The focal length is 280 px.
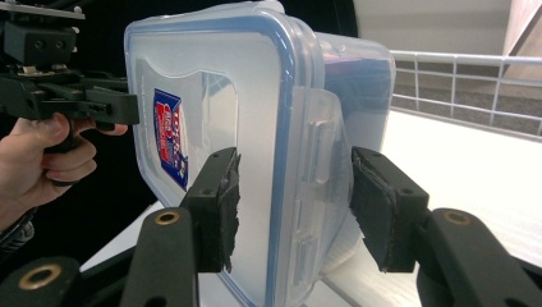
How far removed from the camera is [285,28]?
7.7 cm

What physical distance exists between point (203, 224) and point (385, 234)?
0.048 meters

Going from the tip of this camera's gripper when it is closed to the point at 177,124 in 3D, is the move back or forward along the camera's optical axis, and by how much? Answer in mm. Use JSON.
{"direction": "forward", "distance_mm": 74}

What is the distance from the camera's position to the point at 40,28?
0.233 m

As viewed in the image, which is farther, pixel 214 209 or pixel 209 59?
pixel 209 59

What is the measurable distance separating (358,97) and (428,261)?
0.064 meters

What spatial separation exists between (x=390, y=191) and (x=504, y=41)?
5.389 ft

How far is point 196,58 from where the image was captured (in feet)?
0.447

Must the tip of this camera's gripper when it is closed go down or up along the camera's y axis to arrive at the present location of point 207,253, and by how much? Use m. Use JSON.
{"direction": "down", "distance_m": 0.020}

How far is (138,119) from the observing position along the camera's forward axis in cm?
23.2

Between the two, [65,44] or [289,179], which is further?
[65,44]

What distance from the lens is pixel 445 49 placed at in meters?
1.421

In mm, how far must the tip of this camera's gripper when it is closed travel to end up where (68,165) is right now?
254

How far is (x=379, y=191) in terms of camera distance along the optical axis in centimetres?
7.8

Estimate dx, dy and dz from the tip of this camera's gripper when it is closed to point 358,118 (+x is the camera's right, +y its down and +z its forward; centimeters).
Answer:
(2.7, -2.1, 0.1)

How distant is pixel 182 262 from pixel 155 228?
0.014 m

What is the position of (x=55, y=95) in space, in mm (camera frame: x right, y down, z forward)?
(-168, -45, 215)

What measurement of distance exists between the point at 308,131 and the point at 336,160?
0.018 m

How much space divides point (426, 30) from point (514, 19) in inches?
13.38

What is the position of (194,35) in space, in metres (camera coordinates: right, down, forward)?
(-0.035, -0.054, 0.127)

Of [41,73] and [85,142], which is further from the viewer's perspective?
[85,142]

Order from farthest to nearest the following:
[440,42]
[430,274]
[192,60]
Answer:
[440,42], [192,60], [430,274]

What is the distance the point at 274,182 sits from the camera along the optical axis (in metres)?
0.089

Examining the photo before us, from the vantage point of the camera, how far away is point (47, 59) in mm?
242

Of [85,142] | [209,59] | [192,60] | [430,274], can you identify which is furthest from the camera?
[85,142]

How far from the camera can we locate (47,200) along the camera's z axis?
0.950ft

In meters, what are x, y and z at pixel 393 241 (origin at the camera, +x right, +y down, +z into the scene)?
(0.032, 0.023, 0.073)
